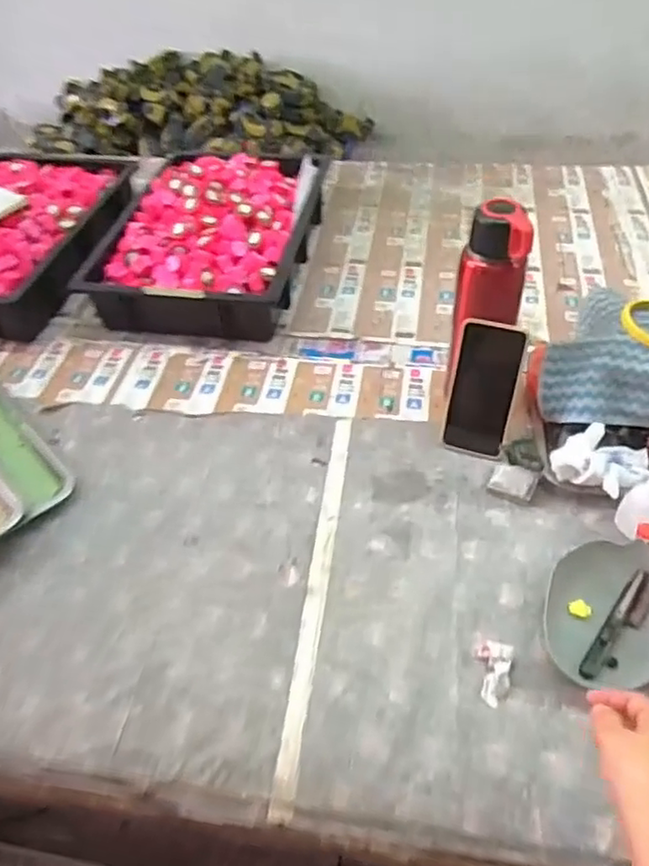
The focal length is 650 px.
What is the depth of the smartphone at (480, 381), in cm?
77.1
